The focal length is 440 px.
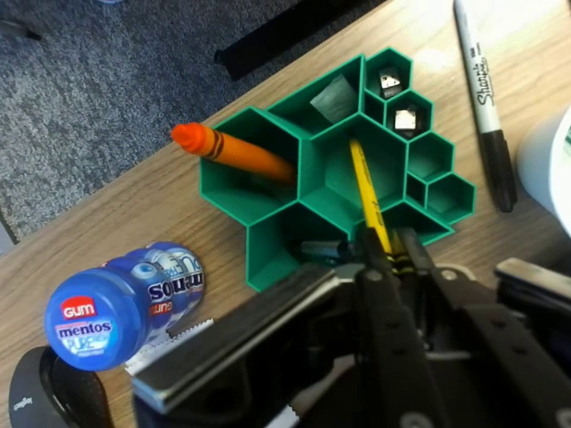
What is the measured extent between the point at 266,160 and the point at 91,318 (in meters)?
0.124

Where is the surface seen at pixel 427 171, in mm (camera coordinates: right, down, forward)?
(91, -27, 272)

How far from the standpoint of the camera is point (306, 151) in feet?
0.761

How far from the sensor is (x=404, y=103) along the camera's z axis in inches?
10.10

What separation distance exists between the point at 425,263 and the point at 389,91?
152mm

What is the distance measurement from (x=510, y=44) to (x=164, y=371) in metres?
0.267

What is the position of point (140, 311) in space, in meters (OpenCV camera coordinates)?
(-0.077, 0.052, 0.237)

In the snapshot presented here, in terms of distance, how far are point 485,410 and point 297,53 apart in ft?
3.298

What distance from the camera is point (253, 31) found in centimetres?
101.0

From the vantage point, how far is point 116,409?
77mm

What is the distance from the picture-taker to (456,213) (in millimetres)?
264

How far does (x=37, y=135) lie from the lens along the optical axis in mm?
1205

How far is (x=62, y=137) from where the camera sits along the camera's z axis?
119.1 centimetres

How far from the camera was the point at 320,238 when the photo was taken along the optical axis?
291 millimetres

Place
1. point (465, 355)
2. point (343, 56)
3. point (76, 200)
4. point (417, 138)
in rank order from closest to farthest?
point (465, 355), point (417, 138), point (343, 56), point (76, 200)

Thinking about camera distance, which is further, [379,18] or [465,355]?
[379,18]

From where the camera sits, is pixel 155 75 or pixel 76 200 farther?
pixel 76 200
